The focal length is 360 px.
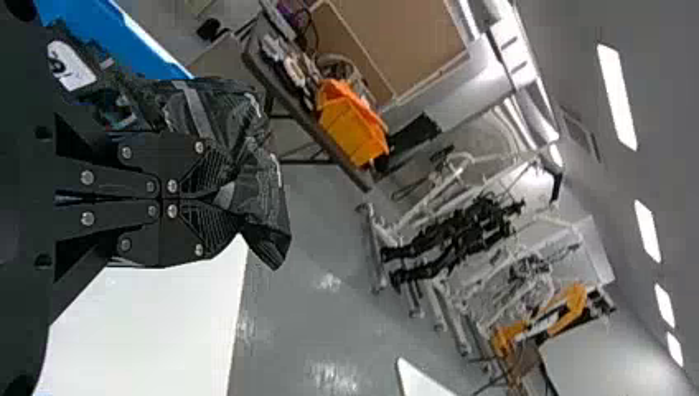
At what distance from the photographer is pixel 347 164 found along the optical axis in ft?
4.988

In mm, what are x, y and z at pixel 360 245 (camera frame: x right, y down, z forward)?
(47, 443, 3263)

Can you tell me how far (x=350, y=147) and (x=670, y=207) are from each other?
4194 mm

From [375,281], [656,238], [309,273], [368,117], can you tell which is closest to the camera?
[368,117]

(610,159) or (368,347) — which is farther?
(610,159)

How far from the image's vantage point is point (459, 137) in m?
5.237

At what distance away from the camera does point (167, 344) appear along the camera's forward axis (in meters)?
0.395

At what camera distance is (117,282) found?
385 mm

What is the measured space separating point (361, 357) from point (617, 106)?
11.282 ft

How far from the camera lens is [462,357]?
395.7 centimetres

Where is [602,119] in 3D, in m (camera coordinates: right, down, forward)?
(2.855, -0.885, 4.095)

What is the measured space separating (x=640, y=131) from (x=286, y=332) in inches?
151.68

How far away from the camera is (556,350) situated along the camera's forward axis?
7568mm

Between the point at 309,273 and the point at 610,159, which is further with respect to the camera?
the point at 610,159

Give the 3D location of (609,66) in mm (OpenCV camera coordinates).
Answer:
(2348, -1197, 3278)

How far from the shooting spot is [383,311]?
290.6 centimetres

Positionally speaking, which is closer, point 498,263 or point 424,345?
point 424,345

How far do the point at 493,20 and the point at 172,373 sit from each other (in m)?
4.883

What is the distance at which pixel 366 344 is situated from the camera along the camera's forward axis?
2.410 meters

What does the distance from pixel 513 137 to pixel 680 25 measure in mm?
2862

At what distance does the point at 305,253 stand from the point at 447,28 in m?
2.515

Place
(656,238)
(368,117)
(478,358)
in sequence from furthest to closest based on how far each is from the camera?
1. (656,238)
2. (478,358)
3. (368,117)

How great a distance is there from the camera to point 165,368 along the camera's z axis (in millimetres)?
379
